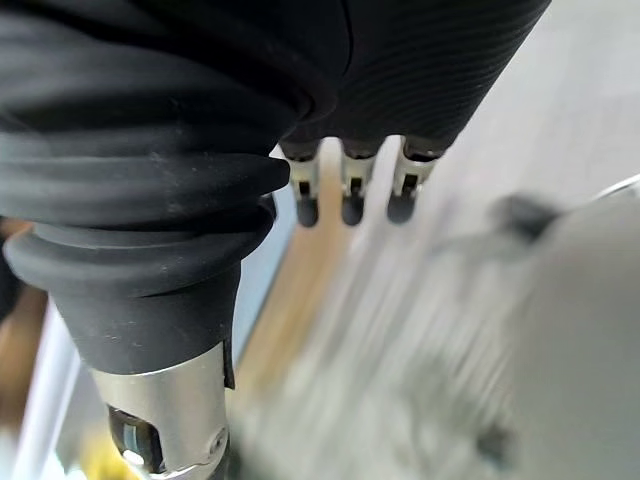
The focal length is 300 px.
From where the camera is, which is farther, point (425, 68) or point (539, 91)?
point (539, 91)

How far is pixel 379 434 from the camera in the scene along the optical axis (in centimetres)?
63.1

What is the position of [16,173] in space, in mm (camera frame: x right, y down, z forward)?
(-50, -14, 50)

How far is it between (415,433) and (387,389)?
91 millimetres

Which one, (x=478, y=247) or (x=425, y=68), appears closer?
(x=425, y=68)

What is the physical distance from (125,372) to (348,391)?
0.670m

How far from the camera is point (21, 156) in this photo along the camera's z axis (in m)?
0.050

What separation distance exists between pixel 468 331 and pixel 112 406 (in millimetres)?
580

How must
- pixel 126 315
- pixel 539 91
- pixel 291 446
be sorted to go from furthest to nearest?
1. pixel 291 446
2. pixel 539 91
3. pixel 126 315

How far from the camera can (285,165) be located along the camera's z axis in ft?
0.238

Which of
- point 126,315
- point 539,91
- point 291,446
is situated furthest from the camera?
point 291,446

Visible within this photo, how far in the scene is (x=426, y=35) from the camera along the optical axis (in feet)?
0.195

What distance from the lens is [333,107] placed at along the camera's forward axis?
0.072 m

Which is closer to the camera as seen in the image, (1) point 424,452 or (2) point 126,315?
(2) point 126,315

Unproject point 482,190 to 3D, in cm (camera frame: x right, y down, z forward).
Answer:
(29.6, -11.1, 53.1)

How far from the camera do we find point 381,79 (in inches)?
2.76

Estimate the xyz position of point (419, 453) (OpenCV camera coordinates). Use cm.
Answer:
(20.6, 38.7, 58.9)

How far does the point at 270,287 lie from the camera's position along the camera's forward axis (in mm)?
679

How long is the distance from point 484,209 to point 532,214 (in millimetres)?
69

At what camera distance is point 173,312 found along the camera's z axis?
68mm

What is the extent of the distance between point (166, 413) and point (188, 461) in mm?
20

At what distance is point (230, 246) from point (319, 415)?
2.463ft

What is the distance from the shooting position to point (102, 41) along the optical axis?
1.65 inches
